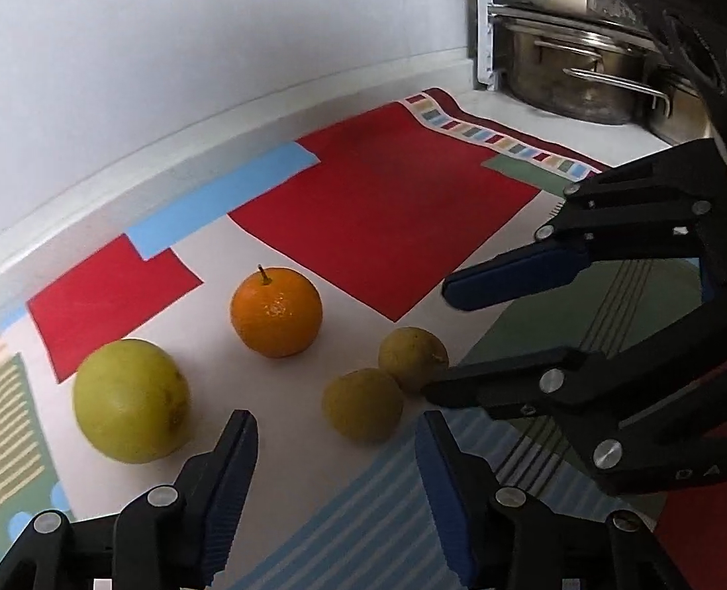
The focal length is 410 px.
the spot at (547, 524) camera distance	0.07 m.
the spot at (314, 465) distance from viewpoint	0.14 m.
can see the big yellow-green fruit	True.
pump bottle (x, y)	Not in this picture.
